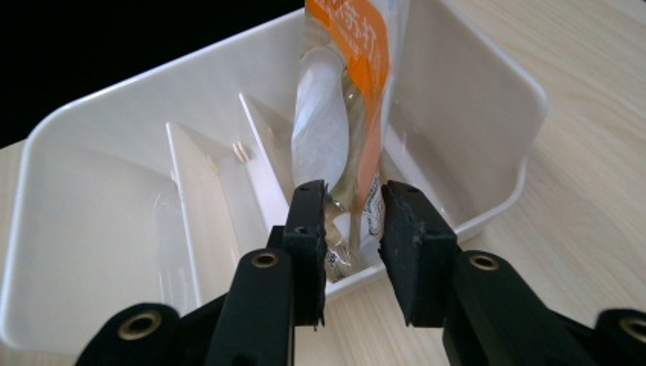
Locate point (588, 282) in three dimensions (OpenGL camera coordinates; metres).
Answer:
(0.144, -0.053, -0.177)

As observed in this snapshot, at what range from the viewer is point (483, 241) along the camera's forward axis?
19.7 cm

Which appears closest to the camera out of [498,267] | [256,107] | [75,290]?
[498,267]

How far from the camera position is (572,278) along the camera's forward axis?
0.179 metres

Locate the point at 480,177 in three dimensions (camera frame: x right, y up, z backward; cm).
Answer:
(9.3, 0.4, -19.3)

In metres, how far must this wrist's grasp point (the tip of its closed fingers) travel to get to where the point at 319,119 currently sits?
0.066

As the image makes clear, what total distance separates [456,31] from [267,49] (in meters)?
0.106

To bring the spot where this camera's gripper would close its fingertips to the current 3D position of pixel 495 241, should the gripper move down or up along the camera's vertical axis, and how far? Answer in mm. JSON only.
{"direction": "down", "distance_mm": 26}

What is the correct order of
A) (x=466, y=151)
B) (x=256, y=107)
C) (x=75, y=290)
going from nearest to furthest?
(x=75, y=290), (x=466, y=151), (x=256, y=107)

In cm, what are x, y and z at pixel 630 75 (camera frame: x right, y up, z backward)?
(22.3, 7.8, -23.7)

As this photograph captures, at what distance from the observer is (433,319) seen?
0.079 meters

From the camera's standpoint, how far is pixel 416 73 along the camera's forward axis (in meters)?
0.220

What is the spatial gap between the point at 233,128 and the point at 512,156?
0.574 feet

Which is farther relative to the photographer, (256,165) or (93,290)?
(256,165)

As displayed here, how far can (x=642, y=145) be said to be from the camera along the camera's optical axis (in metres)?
0.210

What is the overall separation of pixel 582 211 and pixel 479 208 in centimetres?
6.0

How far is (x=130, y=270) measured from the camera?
7.99 inches

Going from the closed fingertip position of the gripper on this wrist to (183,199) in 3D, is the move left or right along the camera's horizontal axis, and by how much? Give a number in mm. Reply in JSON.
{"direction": "left", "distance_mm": 81}

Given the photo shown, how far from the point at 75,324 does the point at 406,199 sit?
0.159 m

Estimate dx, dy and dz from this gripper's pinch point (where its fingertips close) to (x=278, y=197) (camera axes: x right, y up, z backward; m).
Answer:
(-0.040, -0.001, -0.123)

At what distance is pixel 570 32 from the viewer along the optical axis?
0.268 m

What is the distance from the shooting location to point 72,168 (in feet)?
0.627

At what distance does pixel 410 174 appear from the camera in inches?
9.01

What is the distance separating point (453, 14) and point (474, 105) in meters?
0.048

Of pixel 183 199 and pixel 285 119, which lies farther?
pixel 285 119

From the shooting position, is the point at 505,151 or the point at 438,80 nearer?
the point at 505,151

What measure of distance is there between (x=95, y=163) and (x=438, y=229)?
21.4 centimetres
